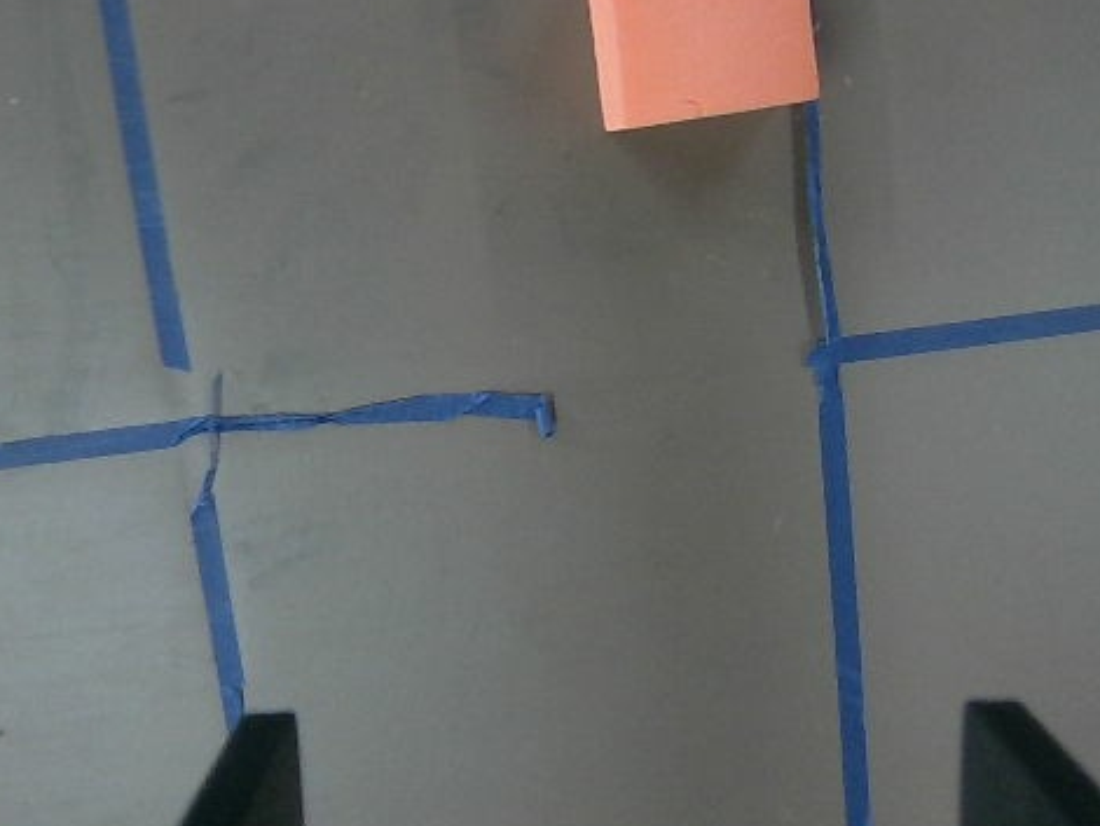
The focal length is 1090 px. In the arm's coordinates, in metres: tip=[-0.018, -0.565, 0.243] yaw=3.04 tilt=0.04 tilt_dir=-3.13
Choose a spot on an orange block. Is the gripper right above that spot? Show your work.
Orange block: pixel (703, 26)
Spot straight below the gripper: (557, 429)
Offset right in the image ~ 0.044 m
Offset up in the image ~ 0.134 m
Image right, in the arm's axes = (cos(yaw), sin(yaw)) = (cos(3.04), sin(3.04)) = (-0.995, 0.101)
Image up, in the arm's axes = (-sin(yaw), cos(yaw)) = (-0.101, -0.995)
Move = offset right * image right + offset up * image up = 0.044 * (-0.995, 0.101) + 0.134 * (-0.101, -0.995) = (-0.057, -0.129) m
Target = tip + move = (-0.018, -0.565) + (-0.057, -0.129) = (-0.075, -0.694) m
Distance to move = sqrt((-0.057)**2 + (-0.129)**2) = 0.141 m
Lined up (within 0.02 m)? 0.141 >= 0.02, so no
